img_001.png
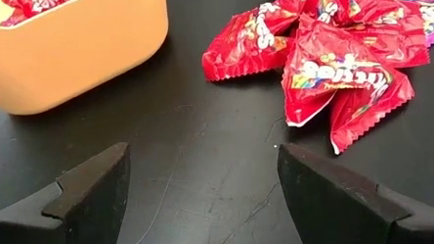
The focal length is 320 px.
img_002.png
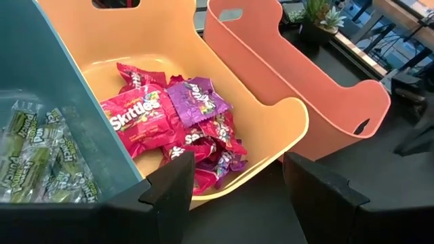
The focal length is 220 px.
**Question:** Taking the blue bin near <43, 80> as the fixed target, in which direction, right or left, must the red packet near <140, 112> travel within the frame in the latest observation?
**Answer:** Left

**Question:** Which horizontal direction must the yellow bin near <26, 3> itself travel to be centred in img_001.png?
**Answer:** Right

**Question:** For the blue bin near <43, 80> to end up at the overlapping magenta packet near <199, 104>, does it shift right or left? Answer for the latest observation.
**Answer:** Right

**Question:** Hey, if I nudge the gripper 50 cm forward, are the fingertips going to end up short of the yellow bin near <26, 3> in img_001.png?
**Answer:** No

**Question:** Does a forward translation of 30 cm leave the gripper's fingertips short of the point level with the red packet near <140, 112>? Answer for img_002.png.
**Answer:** No

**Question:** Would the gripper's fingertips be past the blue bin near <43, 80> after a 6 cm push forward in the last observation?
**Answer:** No

